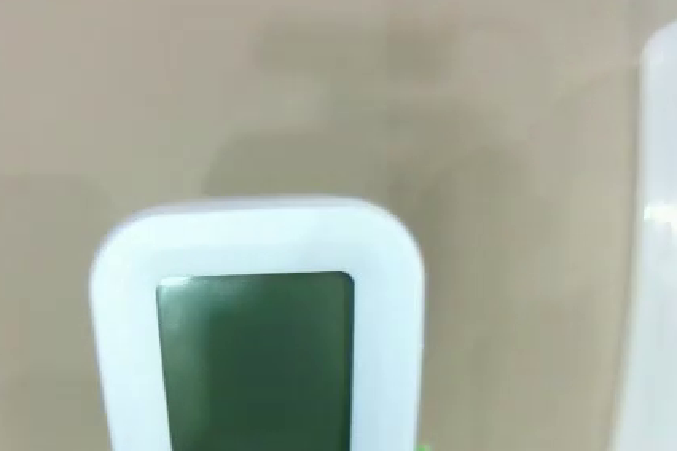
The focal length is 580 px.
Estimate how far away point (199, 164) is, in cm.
24.2
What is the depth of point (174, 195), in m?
0.246
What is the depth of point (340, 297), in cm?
10.5
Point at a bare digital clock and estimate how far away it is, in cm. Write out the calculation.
Pixel: (257, 411)
Edge pixels: (111, 435), (414, 426)
Size in pixels = sqrt((414 - 111)**2 + (435 - 426)**2) = 303 px
Real size ~ 6.0 cm
Depth = focal length * real size / size in pixels = 580 * 6.0 / 303 = 11.5 cm
